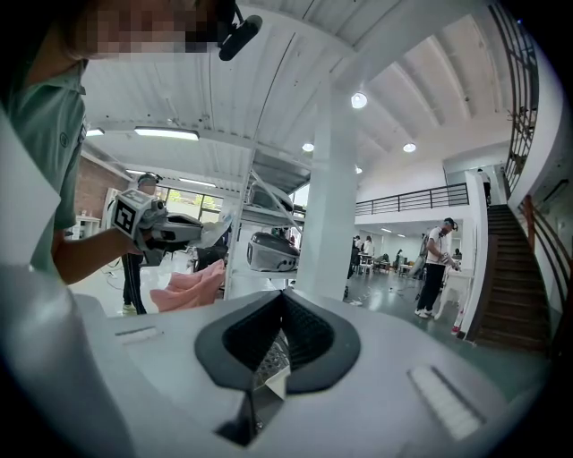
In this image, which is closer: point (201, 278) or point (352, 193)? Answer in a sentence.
That's point (352, 193).
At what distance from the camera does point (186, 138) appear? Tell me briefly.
5.4 feet.
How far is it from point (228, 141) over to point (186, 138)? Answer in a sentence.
I get 2.4 feet.
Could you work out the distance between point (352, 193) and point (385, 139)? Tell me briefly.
Straight line: 18.5 feet.
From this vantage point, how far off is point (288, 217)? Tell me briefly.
3.2 feet, roughly.
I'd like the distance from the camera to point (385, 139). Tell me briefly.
13.2 feet from the camera.
